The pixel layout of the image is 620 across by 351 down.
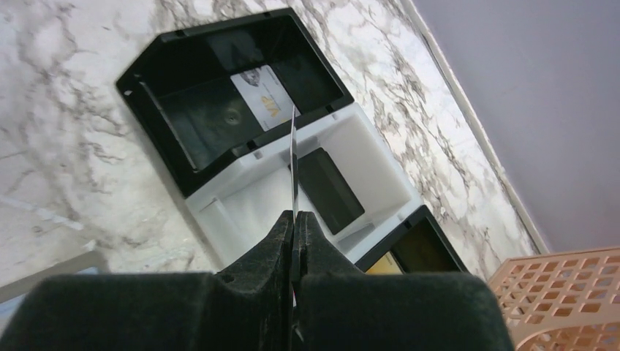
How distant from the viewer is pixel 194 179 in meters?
0.261

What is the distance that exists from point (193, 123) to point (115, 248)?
13.6 centimetres

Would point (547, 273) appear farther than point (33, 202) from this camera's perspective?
Yes

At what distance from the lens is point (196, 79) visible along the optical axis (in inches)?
12.75

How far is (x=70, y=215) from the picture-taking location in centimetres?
25.4

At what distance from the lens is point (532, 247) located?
0.481 m

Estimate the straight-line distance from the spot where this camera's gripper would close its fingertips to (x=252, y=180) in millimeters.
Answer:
171

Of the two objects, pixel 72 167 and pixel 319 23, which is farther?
pixel 319 23

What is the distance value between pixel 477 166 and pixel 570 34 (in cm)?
20.4

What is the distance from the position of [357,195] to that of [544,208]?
34.2 centimetres

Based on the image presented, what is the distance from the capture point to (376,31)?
0.495 m

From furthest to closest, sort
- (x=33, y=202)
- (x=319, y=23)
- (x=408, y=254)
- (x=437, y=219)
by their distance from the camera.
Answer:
1. (x=319, y=23)
2. (x=437, y=219)
3. (x=408, y=254)
4. (x=33, y=202)

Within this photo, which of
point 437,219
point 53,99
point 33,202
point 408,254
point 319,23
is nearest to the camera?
point 33,202

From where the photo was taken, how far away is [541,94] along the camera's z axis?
45.6cm

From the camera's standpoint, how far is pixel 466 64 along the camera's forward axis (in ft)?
1.762

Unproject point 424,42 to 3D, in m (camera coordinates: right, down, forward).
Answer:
(0.193, -0.233, 0.542)

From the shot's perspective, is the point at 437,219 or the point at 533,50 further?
the point at 533,50

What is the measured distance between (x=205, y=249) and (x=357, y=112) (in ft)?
0.635

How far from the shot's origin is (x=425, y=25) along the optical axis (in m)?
0.559

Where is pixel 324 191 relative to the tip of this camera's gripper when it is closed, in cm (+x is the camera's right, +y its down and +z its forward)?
(2.0, -0.2, 20.5)

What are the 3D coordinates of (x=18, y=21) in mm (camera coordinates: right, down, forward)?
(-268, -142, 287)

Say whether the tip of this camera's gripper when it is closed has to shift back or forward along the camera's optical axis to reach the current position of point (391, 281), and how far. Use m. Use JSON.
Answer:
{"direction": "back", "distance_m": 0.115}

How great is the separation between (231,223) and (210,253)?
0.050 m

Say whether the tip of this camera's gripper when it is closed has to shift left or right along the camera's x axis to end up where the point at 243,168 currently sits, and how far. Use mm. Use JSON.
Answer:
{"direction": "left", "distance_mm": 46}

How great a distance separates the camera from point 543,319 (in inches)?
11.80

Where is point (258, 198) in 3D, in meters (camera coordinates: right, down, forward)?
(-0.055, 0.021, 0.322)

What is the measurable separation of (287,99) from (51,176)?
0.781 feet
